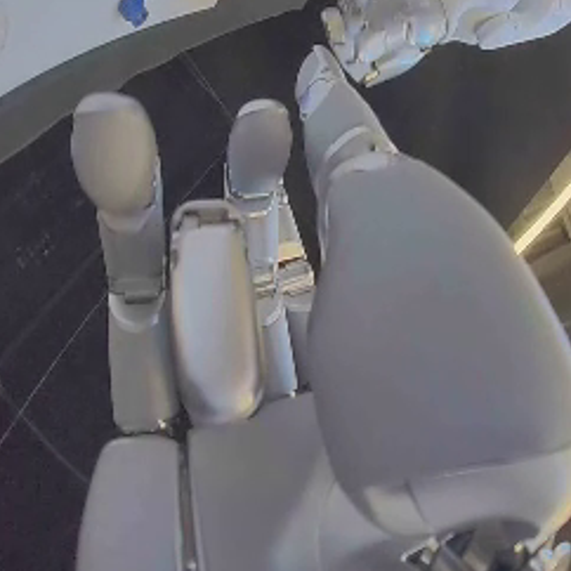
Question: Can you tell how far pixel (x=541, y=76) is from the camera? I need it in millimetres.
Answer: roughly 780mm

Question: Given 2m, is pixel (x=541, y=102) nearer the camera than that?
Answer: yes

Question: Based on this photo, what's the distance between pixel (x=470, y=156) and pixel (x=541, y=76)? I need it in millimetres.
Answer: roughly 381mm

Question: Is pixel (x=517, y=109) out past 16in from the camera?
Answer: yes

